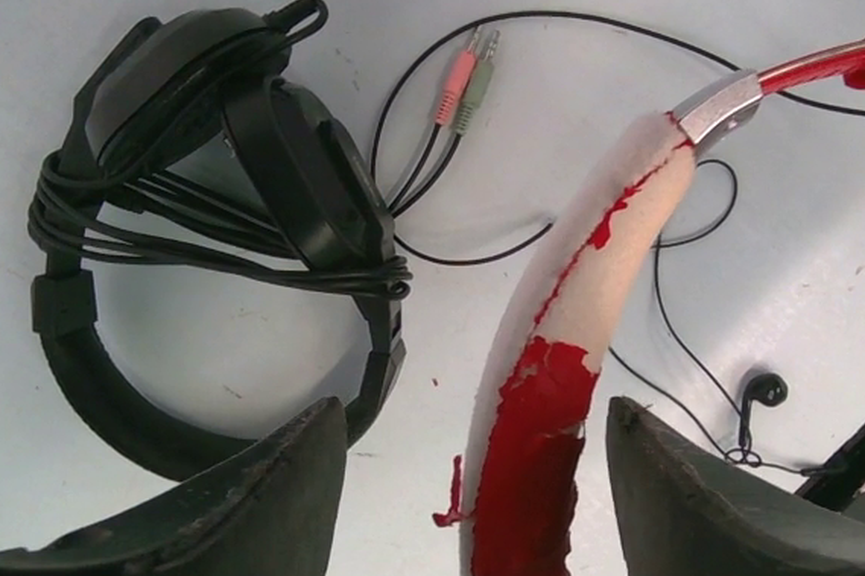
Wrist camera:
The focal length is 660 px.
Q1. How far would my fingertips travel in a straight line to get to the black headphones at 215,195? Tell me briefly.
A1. 202 mm, roughly.

